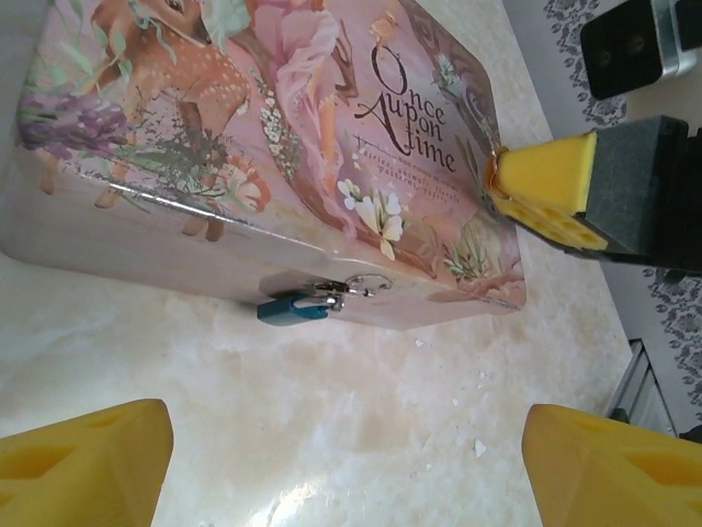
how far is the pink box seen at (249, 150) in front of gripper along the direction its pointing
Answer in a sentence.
In the gripper's forward direction, the gap from the tips to the pink box seen at (249, 150) measures 72 mm.
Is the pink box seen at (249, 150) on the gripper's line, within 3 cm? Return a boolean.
False
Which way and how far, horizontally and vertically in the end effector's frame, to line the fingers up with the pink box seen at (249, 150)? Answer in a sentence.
The gripper should go 32 mm to the left and 44 mm up.
